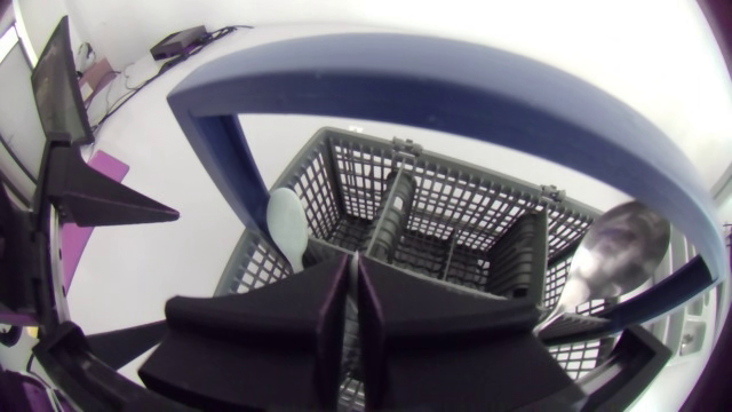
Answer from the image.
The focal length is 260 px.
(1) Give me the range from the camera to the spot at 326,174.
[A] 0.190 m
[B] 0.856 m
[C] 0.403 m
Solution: [A] 0.190 m
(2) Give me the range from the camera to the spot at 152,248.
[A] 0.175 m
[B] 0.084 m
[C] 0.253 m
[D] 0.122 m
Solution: [C] 0.253 m
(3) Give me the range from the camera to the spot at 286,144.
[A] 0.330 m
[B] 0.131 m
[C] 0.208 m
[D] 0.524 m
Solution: [A] 0.330 m
